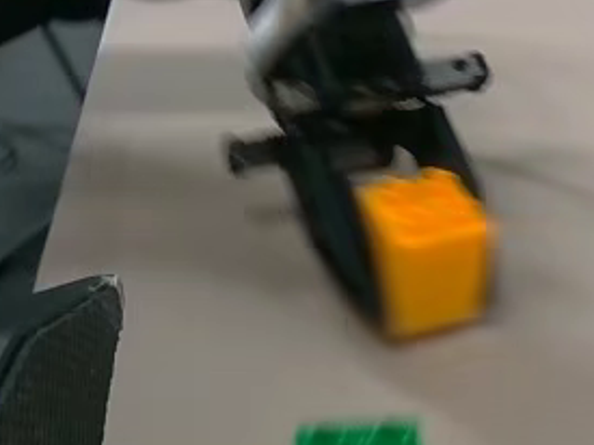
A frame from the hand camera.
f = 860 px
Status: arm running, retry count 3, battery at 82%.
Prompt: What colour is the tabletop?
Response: Pale beige or light grey

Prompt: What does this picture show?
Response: It shows a blurry view of a black robot gripper with an orange block at its jaws above a light-coloured table, with part of a green object at the bottom edge.

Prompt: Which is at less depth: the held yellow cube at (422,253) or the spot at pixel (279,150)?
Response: Between the held yellow cube at (422,253) and the spot at pixel (279,150), the one that comes first in depth is the held yellow cube at (422,253).

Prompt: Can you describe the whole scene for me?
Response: A black mechanical gripper is reaching down over a pale tabletop with an orange block at its jaws. Part of a green object shows at the bottom edge, and a dark ridged piece sticks in at the lower left. The picture is blurry, and the area beyond the table on the left is dark.

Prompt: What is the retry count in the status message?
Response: 3

